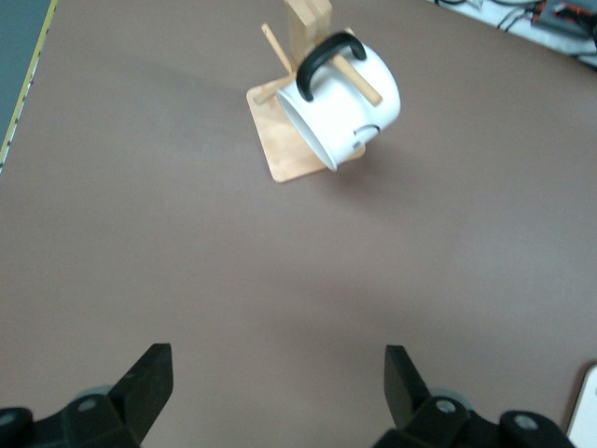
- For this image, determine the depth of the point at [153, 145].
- about 610 millimetres
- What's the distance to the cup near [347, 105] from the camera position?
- about 317 millimetres
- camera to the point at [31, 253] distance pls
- about 614 millimetres
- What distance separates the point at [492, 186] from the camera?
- about 605 millimetres
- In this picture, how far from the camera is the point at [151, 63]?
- about 607 millimetres
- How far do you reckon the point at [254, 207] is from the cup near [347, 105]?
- about 325 millimetres
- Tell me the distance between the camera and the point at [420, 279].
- about 609 millimetres
